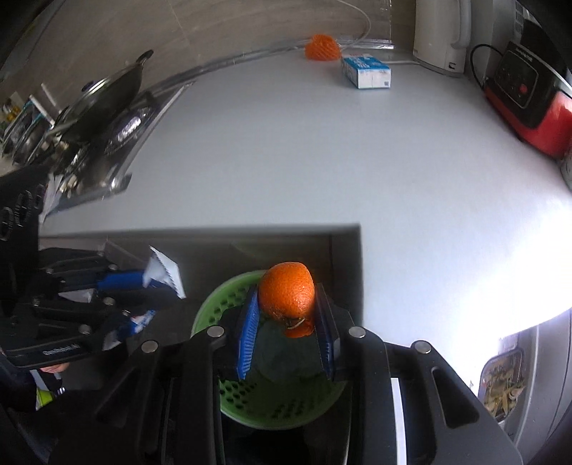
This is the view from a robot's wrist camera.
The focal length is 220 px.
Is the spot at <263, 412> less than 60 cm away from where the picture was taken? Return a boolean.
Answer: True
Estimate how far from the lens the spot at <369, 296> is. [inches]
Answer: 6.6
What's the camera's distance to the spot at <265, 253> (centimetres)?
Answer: 34.1
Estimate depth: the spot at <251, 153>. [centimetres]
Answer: 27.3
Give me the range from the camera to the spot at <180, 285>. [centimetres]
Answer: 14.2
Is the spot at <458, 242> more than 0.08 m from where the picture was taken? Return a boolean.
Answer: True
